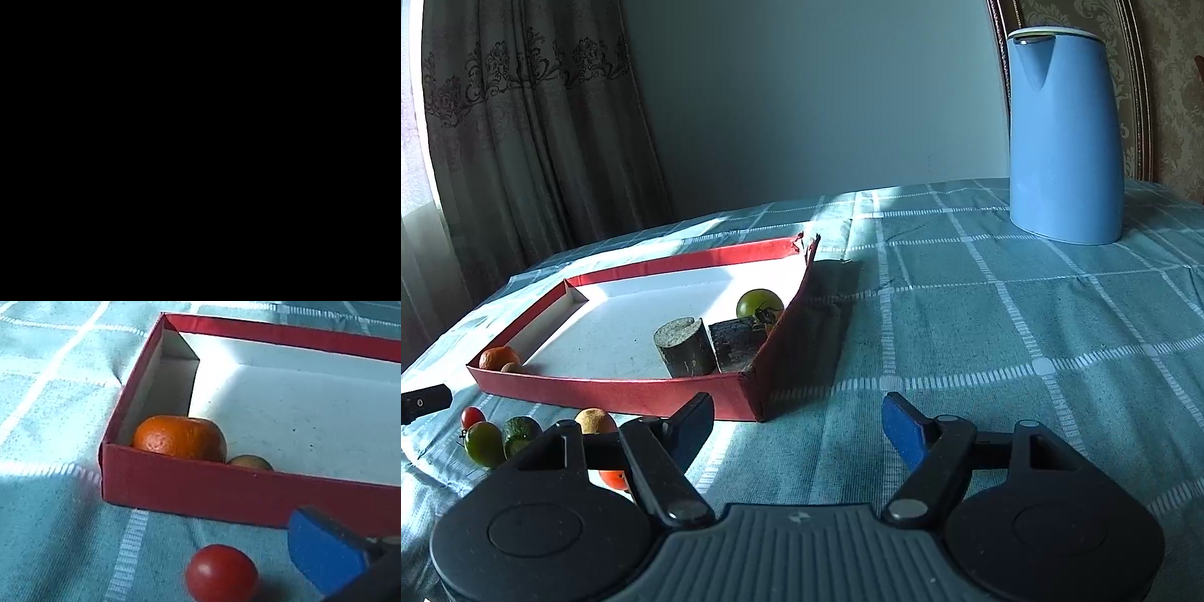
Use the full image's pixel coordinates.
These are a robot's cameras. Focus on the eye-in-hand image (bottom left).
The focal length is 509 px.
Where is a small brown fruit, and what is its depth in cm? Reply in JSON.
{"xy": [250, 463], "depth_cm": 22.5}
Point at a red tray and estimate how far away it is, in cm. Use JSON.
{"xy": [361, 514], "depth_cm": 20.5}
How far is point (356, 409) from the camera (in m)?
0.322
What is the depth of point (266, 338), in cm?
37.4
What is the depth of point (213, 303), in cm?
52.1
